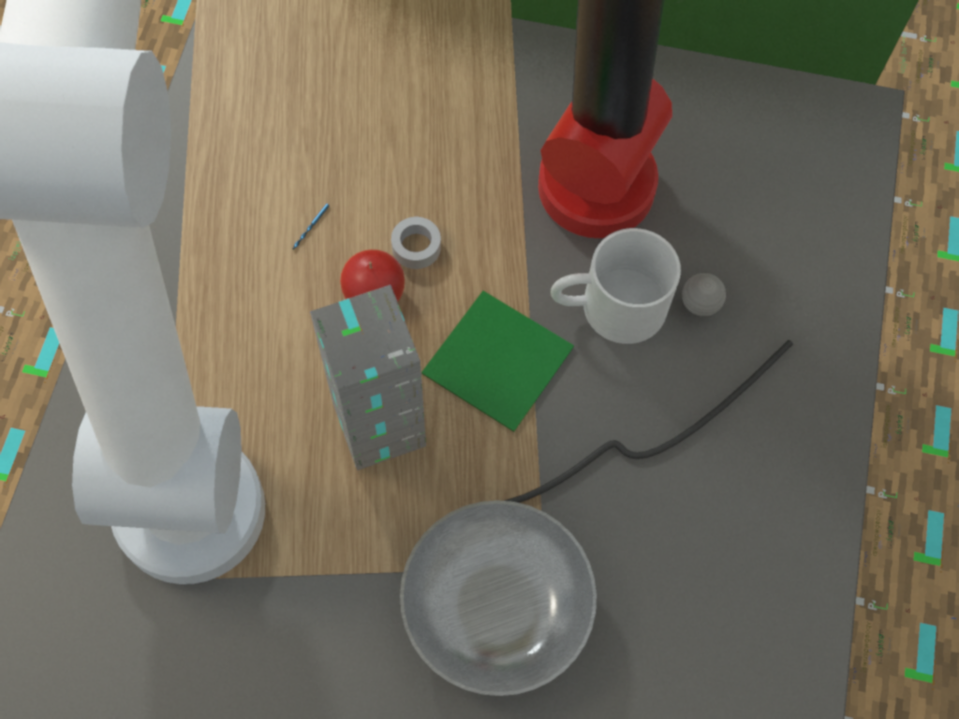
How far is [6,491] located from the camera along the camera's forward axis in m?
2.057

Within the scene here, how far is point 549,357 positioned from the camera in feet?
4.025

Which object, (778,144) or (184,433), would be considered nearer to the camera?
(184,433)

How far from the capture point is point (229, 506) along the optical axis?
3.464ft

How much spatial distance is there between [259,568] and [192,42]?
0.601 m

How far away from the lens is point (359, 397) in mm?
1024

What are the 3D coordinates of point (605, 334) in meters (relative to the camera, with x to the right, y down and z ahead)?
(0.125, -0.025, 1.235)

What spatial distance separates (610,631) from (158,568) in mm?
407

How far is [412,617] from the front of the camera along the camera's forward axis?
3.599ft

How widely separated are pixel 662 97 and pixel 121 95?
0.634 meters

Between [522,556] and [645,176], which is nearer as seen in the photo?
[522,556]

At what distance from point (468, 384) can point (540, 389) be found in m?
0.070

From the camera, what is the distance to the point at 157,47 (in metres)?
2.417

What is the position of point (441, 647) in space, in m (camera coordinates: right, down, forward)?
(-0.033, 0.254, 1.101)

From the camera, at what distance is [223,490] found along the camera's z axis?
1.025m

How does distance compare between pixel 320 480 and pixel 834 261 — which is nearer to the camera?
pixel 320 480

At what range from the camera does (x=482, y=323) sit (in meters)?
1.240
